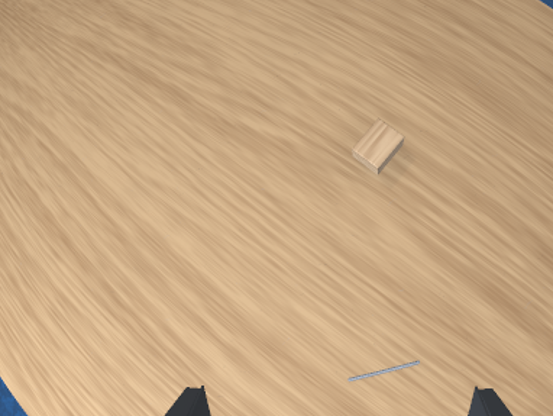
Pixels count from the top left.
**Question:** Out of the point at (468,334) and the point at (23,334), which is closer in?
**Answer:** Closer: the point at (468,334)

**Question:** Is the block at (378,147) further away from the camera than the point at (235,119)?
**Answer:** no

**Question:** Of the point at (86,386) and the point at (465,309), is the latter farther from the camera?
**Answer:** no

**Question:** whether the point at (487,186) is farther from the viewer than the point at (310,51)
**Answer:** no

